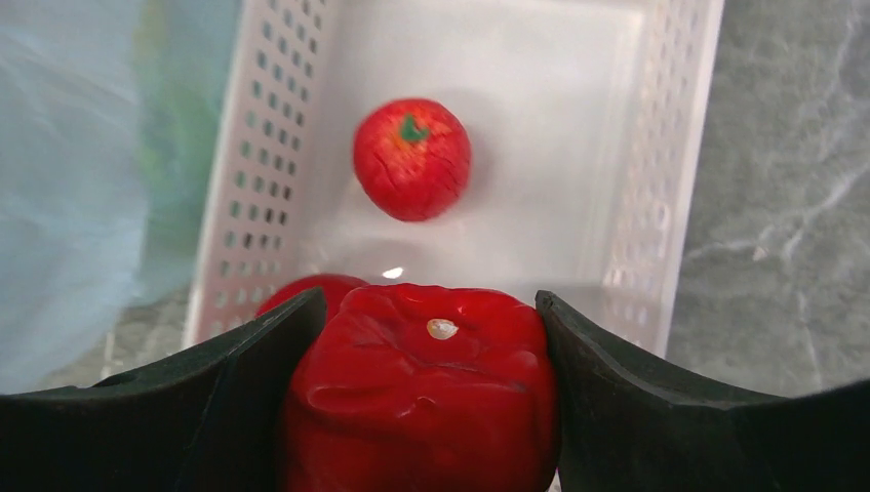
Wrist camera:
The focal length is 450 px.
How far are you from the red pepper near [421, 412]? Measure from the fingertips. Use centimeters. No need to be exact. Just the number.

6

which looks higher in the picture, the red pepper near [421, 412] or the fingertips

the fingertips

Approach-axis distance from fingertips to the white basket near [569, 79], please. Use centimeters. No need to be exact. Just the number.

17

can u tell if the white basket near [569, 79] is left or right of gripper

right

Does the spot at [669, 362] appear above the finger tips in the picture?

no

